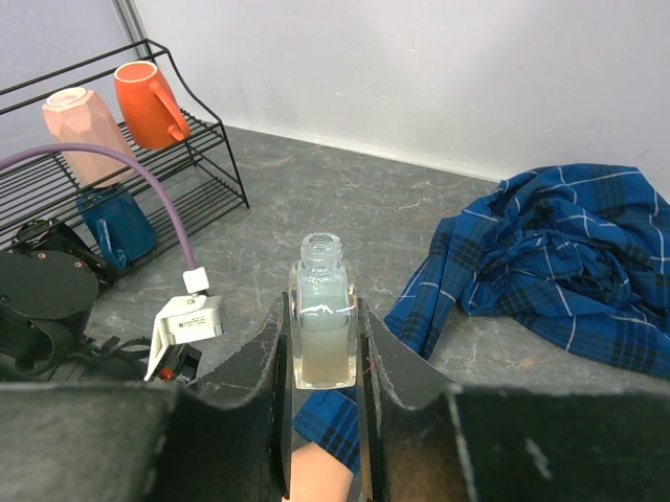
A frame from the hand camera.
The point at <300, 443> sits 44.3 cm from the camera.
The point at <598, 275> sits 50.2 cm from the camera.
The point at <225, 168> sits 80.7 cm from the camera.
